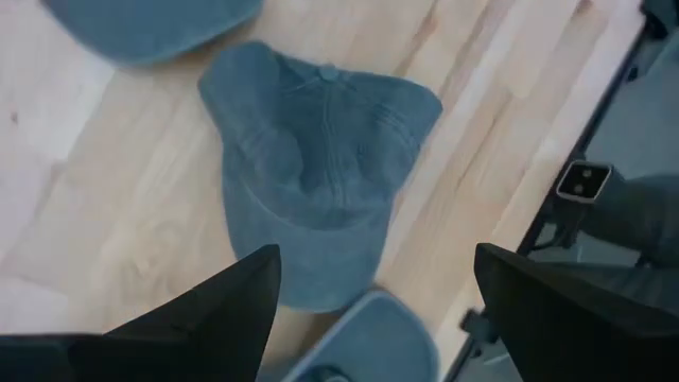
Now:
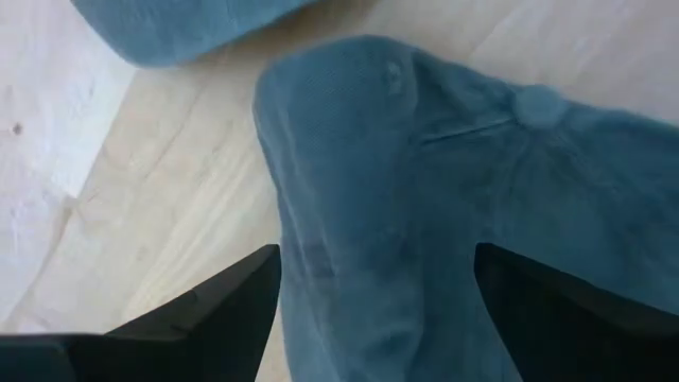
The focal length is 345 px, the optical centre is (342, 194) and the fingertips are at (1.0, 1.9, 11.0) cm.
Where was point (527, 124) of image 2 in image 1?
[327, 79]
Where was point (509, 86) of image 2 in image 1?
[315, 66]
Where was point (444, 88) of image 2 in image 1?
[289, 67]
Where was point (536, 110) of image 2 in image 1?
[328, 75]
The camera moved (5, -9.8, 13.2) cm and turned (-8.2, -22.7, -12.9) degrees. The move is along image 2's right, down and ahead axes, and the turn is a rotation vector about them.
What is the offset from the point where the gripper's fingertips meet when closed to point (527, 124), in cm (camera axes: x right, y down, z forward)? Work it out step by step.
Match in image 1: (327, 79)
Lens distortion: small
With the camera's turn undone = (327, 79) rotated by (8.2, 22.7, 12.9) degrees = (509, 25)
Disparity in y = 25 - 124 = -99 px
Pixels from centre = 25 - 194 = -169 px
Depth = (focal length * move down - pixels from centre * move ahead) / disparity = (345 * (-9.8) - (-169) * 13.2) / (-99) = (-3381 - (-2230.8)) / (-99) = -1150.2 / (-99) = 11.6 cm
Right of the camera = (x - centre x) * depth / focal length = (527 - 342) * 11.6 / 345 = 6.2 cm
Down from the camera = (y - centre y) * depth / focal length = (124 - 194) * 11.6 / 345 = -2.4 cm
Offset = (right, down, depth) - fingertips = (6.2, -2.4, 11.6) - (1.0, 1.9, 11.0) = (5.2, -4.3, 0.6) cm
Would the fingertips close on that exact spot? no
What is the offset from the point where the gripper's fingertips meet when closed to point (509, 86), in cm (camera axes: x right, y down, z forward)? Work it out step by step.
Match in image 1: (315, 66)
Lens distortion: small
With the camera's turn undone = (315, 66) rotated by (8.2, 22.7, 12.9) degrees = (499, 8)
Disparity in y = 8 - 86 = -78 px
Pixels from centre = 8 - 194 = -186 px
Depth = (focal length * move down - pixels from centre * move ahead) / disparity = (345 * (-9.8) - (-186) * 13.2) / (-78) = (-3381 - (-2455.2)) / (-78) = -925.8 / (-78) = 11.9 cm
Right of the camera = (x - centre x) * depth / focal length = (509 - 342) * 11.9 / 345 = 5.8 cm
Down from the camera = (y - centre y) * depth / focal length = (86 - 194) * 11.9 / 345 = -3.7 cm
Offset = (right, down, depth) - fingertips = (5.8, -3.7, 11.9) - (1.0, 1.9, 11.0) = (4.8, -5.6, 0.9) cm
Would the fingertips close on that exact spot? no
